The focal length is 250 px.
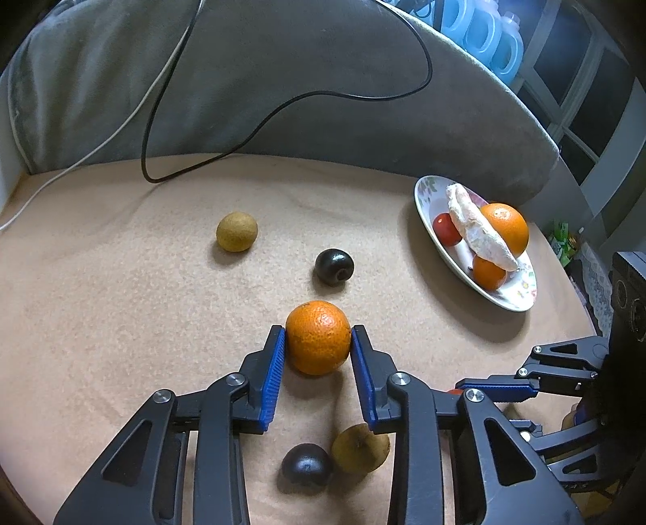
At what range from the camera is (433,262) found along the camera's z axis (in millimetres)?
204

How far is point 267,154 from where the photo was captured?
0.23 metres

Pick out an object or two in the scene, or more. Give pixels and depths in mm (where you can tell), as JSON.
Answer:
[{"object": "dark plum", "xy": [334, 267], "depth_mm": 150}, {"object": "orange", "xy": [318, 338], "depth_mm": 105}, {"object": "black cable", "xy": [280, 106]}, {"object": "grey cushion", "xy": [283, 73], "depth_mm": 163}, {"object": "tomato", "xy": [446, 229], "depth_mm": 208}, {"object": "yellow-brown fruit", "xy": [237, 231], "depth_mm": 143}]

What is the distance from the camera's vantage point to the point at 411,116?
0.723ft

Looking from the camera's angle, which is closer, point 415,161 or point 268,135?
point 268,135

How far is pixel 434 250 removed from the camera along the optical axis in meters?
0.21

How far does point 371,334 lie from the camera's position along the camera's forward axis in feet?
0.48

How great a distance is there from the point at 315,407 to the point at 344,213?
0.497ft

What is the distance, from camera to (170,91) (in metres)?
0.15

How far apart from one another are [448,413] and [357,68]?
0.825 feet

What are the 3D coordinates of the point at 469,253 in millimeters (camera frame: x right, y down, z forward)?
(158, -16, 225)

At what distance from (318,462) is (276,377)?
1.72 inches

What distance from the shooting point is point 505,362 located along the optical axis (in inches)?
6.26

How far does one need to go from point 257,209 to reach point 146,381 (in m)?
0.14

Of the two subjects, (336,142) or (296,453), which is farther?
(336,142)

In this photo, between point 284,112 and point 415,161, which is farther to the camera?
point 415,161

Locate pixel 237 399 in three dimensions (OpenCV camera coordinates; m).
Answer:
(-0.027, 0.044, 0.072)

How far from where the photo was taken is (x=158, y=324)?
0.366ft
